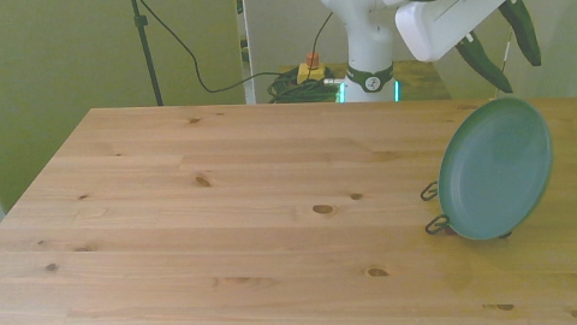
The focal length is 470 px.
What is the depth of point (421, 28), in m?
0.54
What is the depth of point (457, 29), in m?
0.56
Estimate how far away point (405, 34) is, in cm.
56.0
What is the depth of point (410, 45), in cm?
56.5
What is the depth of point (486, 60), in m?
0.58
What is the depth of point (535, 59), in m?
0.60
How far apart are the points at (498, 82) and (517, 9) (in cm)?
9.2
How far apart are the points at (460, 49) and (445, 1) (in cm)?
6.7
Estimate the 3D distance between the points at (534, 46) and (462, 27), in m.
0.11
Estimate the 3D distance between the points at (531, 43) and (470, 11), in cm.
10.0
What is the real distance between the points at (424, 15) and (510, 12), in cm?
12.0
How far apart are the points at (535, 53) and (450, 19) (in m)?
0.13
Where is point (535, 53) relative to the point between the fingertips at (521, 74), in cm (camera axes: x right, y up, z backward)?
1.4, 2.4, 1.0
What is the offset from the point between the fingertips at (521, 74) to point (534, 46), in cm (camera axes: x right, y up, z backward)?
1.1, 3.3, 1.2
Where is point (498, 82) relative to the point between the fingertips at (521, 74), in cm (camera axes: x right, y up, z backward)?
-3.4, -1.2, 1.2
